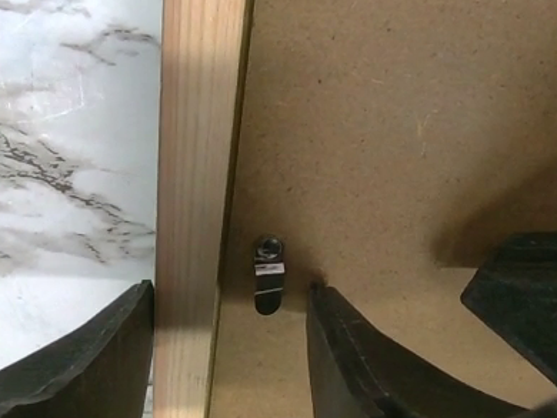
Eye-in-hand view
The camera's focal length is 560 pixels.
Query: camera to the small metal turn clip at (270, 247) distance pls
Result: 141 millimeters
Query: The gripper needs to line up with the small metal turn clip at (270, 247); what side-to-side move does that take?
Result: 9 millimeters to the right
